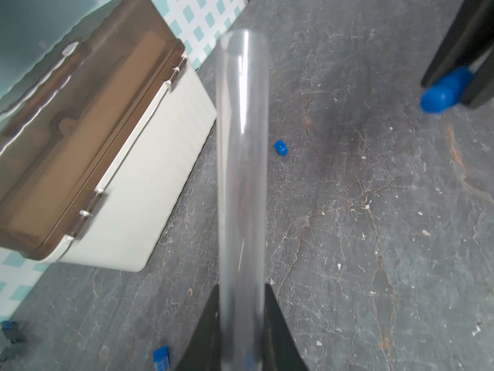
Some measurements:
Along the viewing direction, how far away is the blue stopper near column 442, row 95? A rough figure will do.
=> 11 centimetres
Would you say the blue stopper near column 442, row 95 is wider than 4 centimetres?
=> nope
